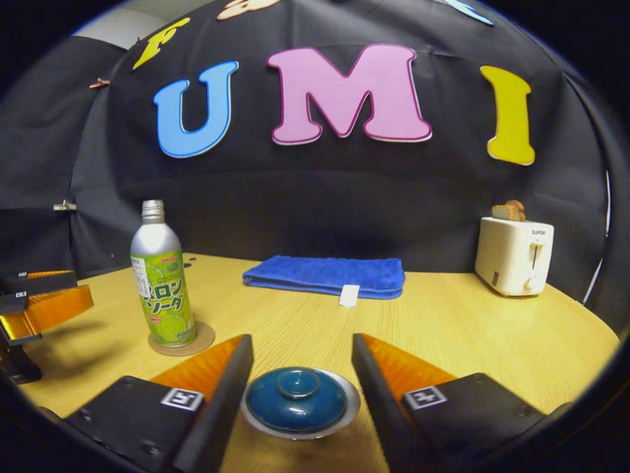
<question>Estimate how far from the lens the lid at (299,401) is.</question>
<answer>10.0 cm.</answer>
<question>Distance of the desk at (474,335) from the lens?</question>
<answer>24.4 cm.</answer>
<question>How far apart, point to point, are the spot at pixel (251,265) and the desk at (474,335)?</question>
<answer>58.7 cm.</answer>
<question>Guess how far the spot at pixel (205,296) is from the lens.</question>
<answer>41.5 cm.</answer>
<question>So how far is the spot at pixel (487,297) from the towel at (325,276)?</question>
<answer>36.3 cm.</answer>
